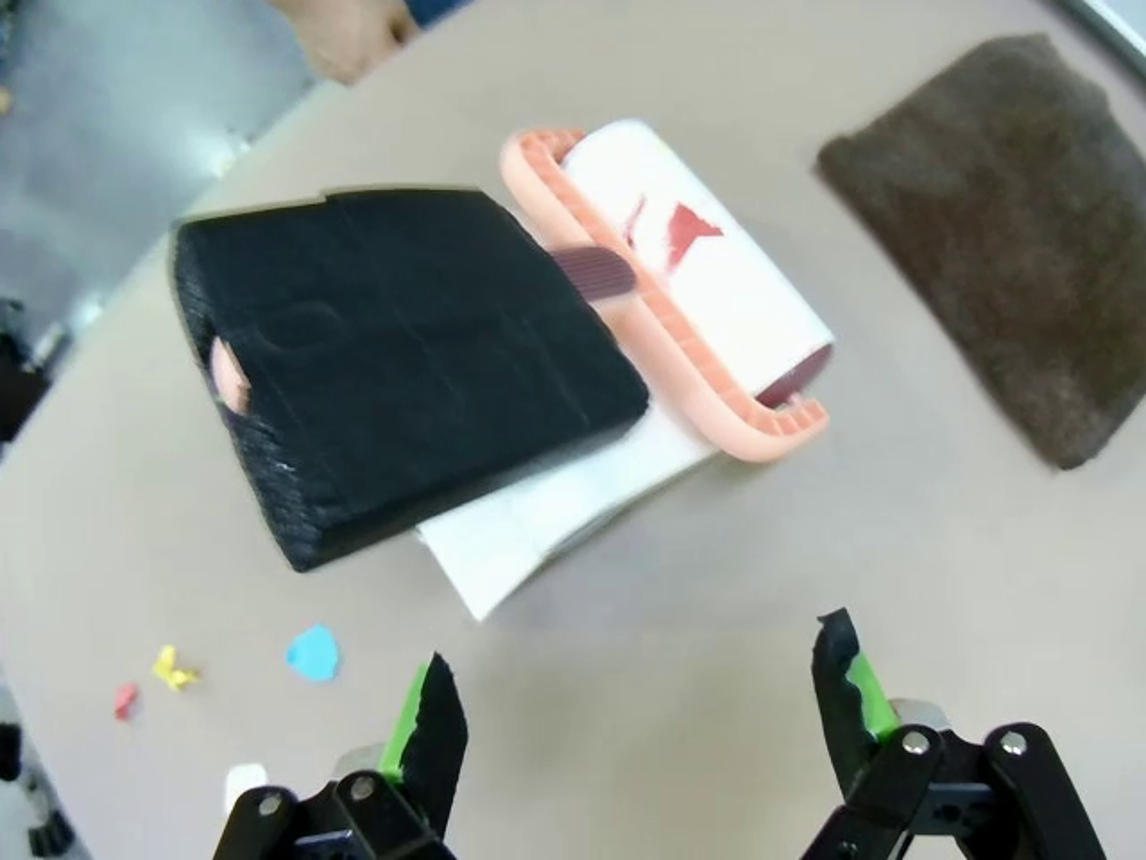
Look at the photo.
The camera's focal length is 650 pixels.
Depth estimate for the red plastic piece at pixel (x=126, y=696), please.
262 millimeters
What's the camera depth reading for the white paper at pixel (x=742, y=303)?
183 millimeters
